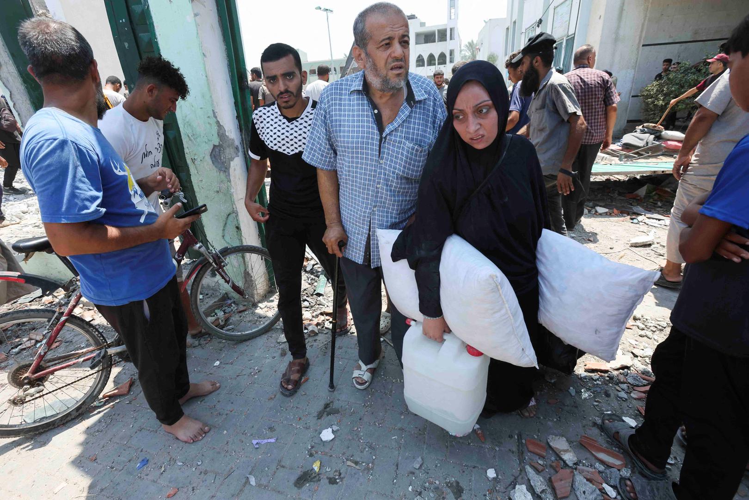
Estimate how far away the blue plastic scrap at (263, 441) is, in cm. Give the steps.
Edge pixels: (252, 444), (276, 439)
Actual size ≈ 15.1 cm
Size in the image = sqrt((276 - 252)^2 + (444 - 439)^2) = 25 px
Focal length ≈ 370 px
Depth = focal length * actual size / size in the image = 370 * 15.1 / 25 = 223.5 cm
